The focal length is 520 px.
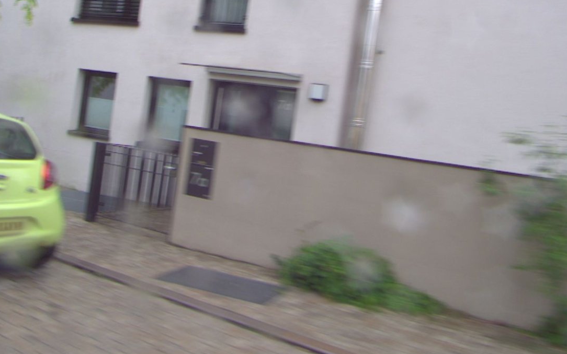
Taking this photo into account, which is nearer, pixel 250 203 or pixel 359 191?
pixel 359 191

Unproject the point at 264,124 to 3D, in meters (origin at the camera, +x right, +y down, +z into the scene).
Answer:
(-0.34, -0.91, 9.23)

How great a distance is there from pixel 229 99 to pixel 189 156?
3085 millimetres

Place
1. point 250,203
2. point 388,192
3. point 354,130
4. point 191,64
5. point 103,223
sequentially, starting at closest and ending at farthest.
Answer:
1. point 388,192
2. point 250,203
3. point 103,223
4. point 354,130
5. point 191,64

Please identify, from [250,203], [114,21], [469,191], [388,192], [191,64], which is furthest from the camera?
[114,21]

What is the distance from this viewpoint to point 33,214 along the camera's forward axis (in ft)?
15.0

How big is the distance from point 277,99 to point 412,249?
4585 millimetres

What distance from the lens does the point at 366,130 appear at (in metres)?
8.86

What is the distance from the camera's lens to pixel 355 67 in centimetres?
901

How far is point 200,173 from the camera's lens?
6.50 m

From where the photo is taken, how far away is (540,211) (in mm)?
4842

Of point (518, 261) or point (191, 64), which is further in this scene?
point (191, 64)

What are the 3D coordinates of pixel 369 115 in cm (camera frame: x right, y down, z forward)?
(146, -102, 886)

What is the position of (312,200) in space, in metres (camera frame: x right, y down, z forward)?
(0.32, 0.25, 5.83)

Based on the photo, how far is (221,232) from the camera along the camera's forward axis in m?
6.37

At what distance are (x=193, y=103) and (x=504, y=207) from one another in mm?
6082

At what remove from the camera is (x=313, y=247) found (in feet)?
18.9

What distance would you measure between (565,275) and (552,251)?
0.23m

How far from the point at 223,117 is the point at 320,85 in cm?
197

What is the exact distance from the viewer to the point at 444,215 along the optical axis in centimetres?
521

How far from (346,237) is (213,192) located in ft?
5.85

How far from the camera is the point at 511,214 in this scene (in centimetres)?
492

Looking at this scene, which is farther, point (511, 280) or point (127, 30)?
point (127, 30)
